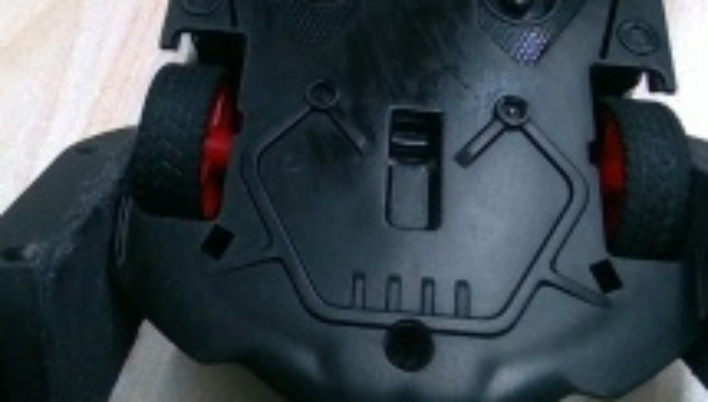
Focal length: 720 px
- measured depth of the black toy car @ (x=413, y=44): 82mm.
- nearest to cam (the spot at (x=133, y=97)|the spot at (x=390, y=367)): The spot at (x=390, y=367).
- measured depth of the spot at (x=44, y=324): 63mm.
